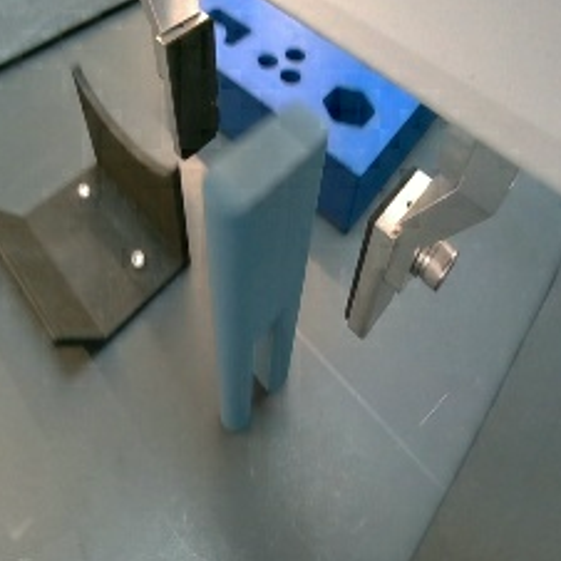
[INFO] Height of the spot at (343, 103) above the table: 39 mm
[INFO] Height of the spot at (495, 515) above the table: 29 mm
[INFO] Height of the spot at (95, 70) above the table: 0 mm
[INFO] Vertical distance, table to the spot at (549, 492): 43 mm
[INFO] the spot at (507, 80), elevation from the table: 204 mm
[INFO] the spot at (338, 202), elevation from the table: 21 mm
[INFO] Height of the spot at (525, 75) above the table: 206 mm
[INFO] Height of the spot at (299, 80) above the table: 45 mm
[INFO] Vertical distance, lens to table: 240 mm
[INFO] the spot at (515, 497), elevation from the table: 33 mm
